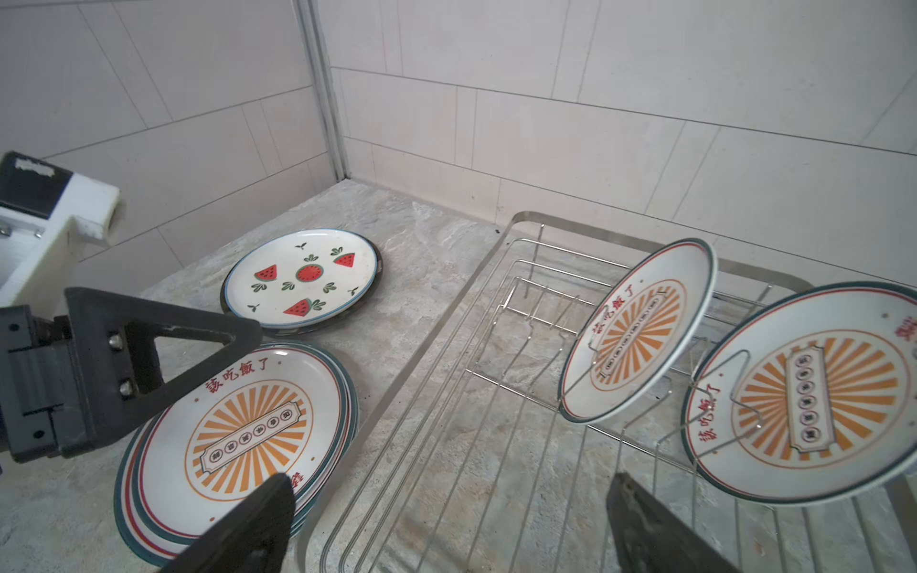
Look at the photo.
Prompt: How far do the fingertips need to slide left or right to match up with the plate near (635, 335)?
[A] 176 mm to the right
[B] 176 mm to the left
Response: A

Prompt: In the photo, does the dish rack near (475, 484) appear to the left of the hand?
[A] No
[B] Yes
Response: A

Prompt: how far forward must the claw go to be level with the plate near (635, 335)
[A] 182 mm
[B] 363 mm
[C] 46 mm
[D] 91 mm
Response: A

Prompt: What is the depth value of the dish rack near (475, 484)?
[A] 299 mm
[B] 170 mm
[C] 55 mm
[D] 97 mm
Response: A

